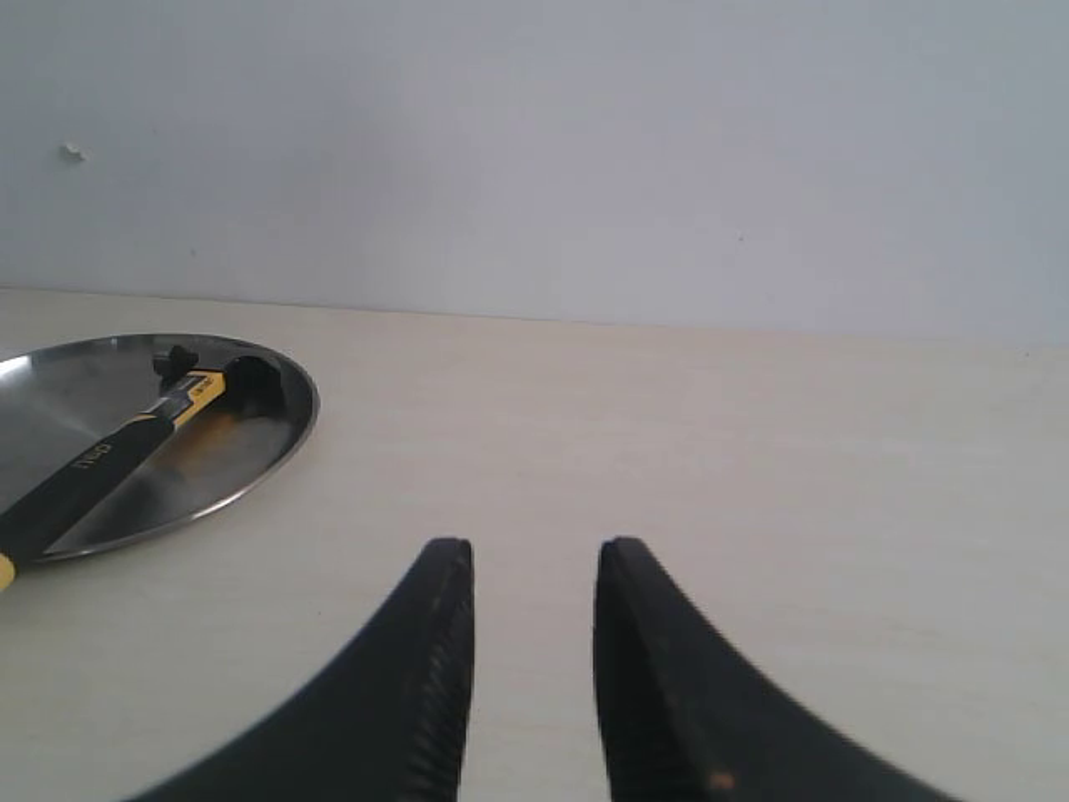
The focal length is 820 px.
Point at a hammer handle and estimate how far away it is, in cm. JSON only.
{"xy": [39, 518], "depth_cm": 39.8}
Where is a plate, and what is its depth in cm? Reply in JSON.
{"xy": [69, 393], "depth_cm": 55.8}
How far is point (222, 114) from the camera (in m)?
0.63
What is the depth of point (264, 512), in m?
0.46
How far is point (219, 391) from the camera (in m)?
0.55
